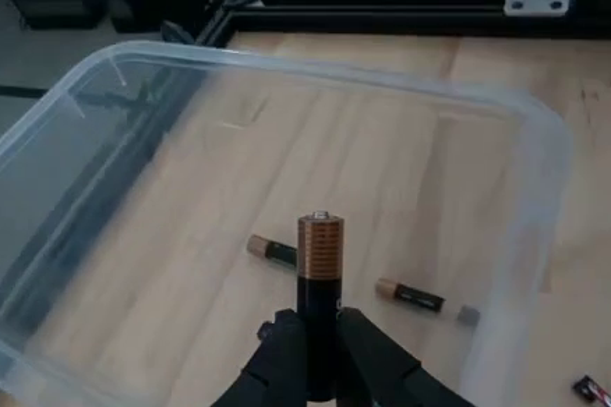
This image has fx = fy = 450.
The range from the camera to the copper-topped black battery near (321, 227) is 3.9 inches.
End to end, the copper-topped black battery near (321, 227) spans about 1.6 inches.
